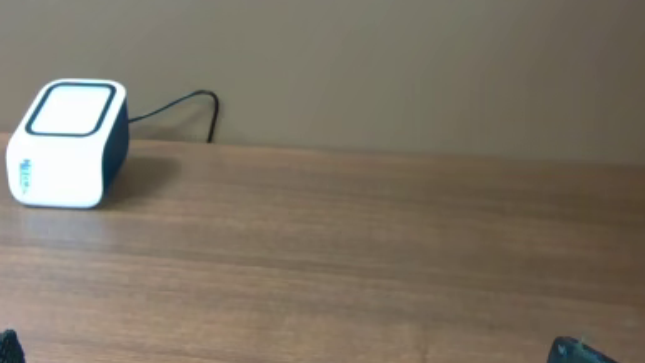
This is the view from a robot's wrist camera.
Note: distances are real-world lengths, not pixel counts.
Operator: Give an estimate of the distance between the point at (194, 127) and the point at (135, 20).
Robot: 5.3 inches.
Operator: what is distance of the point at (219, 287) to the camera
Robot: 15.7 inches.
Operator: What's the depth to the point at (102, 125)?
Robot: 19.2 inches.
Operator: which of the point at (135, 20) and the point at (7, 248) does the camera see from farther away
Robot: The point at (135, 20).
